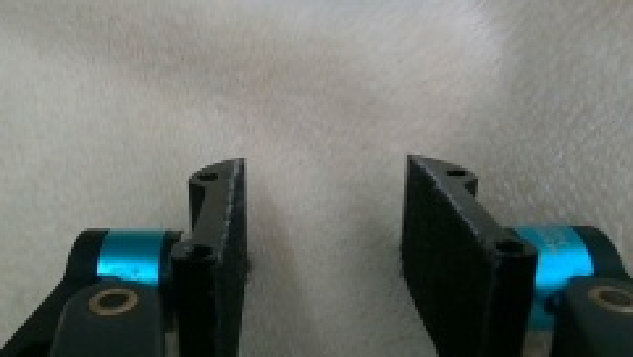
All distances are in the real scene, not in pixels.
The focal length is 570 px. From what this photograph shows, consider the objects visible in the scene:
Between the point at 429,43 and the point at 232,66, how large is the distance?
0.183ft

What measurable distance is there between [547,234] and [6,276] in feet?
0.383

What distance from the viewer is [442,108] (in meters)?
0.156

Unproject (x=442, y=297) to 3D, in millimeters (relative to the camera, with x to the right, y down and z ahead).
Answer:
(20, 19, 91)

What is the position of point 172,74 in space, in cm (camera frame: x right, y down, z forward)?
(-4.2, -3.0, 16.4)

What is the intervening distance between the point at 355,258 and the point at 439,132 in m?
0.041

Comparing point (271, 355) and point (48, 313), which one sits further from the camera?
point (271, 355)

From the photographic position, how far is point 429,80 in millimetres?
159

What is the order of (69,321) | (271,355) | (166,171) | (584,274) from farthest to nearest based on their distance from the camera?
(166,171)
(271,355)
(584,274)
(69,321)

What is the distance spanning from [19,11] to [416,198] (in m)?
0.137

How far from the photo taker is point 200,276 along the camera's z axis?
70 millimetres

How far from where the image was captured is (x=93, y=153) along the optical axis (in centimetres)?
15.3

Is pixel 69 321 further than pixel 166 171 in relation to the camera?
No

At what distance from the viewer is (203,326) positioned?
0.235ft

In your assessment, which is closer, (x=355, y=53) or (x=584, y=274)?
(x=584, y=274)

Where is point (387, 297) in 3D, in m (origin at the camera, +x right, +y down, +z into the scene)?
(0.016, 0.027, 0.129)

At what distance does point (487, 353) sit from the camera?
78mm

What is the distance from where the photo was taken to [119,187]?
0.144 meters

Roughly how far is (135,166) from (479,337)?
0.102 meters

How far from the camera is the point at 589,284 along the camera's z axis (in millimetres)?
76

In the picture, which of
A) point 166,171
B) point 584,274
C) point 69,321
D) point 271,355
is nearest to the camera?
point 69,321

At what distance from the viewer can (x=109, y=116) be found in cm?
15.9
